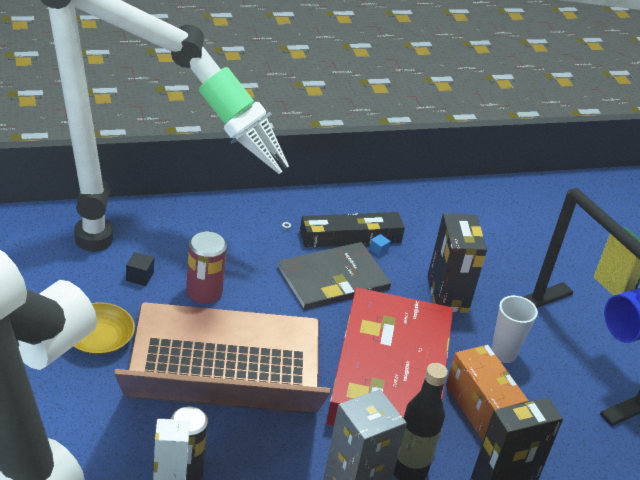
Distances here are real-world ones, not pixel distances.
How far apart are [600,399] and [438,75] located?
2335 mm

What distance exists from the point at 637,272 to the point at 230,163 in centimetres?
81.6

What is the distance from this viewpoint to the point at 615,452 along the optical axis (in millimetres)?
1831

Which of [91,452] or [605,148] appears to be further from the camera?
[605,148]

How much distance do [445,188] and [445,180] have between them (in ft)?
0.093

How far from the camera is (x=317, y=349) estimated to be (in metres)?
1.910

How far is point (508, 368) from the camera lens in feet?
6.395

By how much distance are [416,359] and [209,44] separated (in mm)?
2441

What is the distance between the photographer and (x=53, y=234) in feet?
6.792

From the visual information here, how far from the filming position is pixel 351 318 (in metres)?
1.915

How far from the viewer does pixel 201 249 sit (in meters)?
1.905

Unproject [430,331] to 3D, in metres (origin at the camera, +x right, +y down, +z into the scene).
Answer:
(0.192, 0.159, 1.914)

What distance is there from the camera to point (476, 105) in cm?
395.3

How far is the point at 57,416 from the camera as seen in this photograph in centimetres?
174.5

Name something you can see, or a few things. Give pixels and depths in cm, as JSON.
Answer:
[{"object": "bottle", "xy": [422, 427], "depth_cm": 164.1}, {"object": "laptop", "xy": [224, 357], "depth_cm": 186.8}]

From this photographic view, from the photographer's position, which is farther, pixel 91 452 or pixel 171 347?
pixel 171 347

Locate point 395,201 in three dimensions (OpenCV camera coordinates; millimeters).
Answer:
(156, -80, 2276)

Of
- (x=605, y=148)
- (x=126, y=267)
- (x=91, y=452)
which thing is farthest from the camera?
(x=605, y=148)
